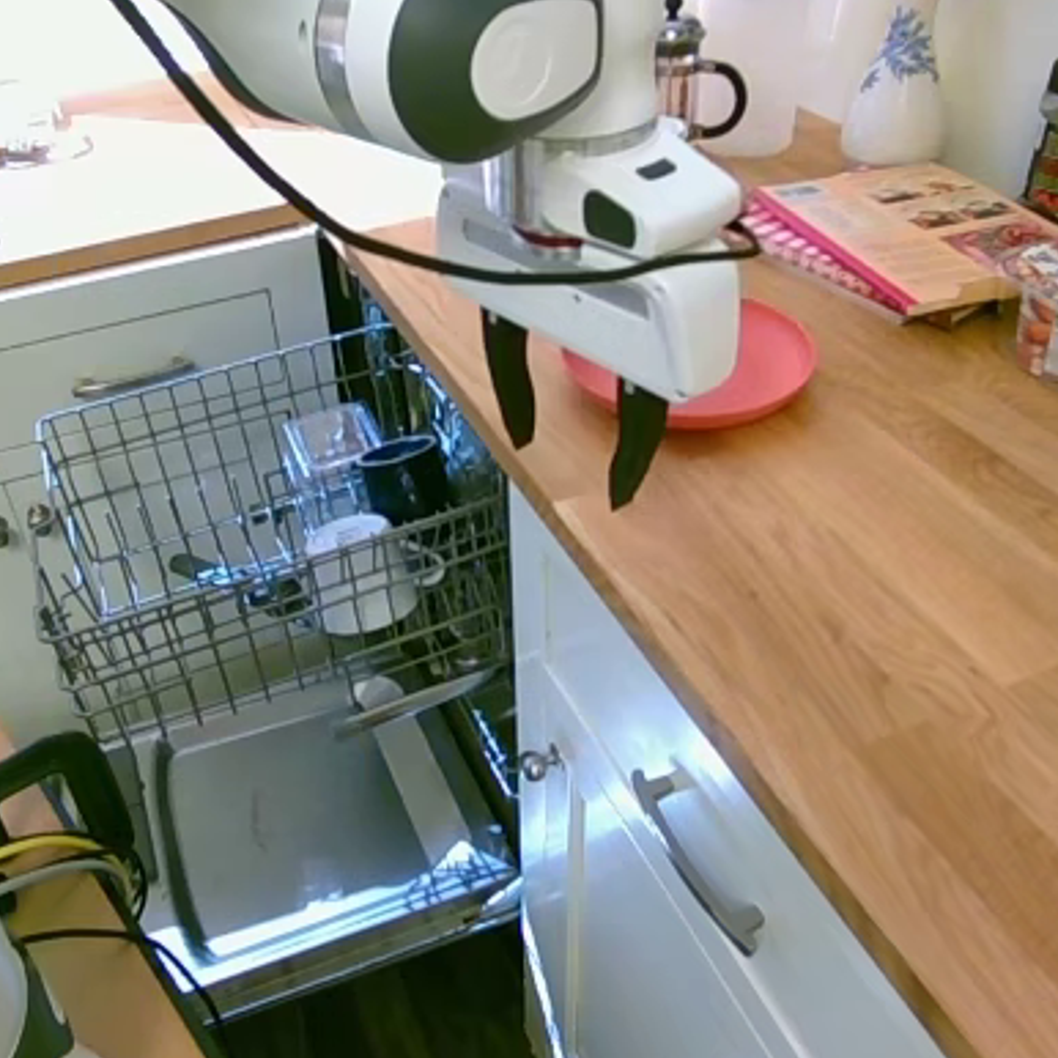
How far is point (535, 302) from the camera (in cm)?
58.3
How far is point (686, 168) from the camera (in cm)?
50.5
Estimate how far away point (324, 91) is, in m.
0.45
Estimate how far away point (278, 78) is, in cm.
46.5
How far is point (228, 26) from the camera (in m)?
0.47
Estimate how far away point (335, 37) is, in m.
0.42
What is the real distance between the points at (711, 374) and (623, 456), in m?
0.09
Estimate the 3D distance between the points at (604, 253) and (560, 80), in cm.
9.9
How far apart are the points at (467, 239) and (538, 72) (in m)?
0.19
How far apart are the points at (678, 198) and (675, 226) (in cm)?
1.6
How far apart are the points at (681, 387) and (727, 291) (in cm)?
5.1
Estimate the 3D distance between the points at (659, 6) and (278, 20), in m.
0.17
